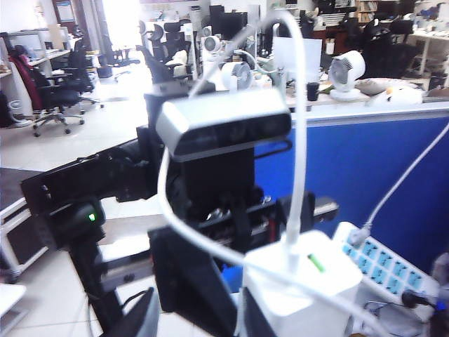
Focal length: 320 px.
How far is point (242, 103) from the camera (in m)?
0.18
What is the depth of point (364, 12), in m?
4.77
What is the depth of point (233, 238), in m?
0.22
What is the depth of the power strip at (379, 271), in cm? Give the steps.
Physical size ≈ 10.1 cm
Edges: (369, 287), (393, 252)
Size in pixels = sqrt((393 - 369)^2 + (287 - 252)^2) = 42 px
Distance = focal length * physical size / size in pixels = 320 * 10.1 / 42 = 77.0 cm
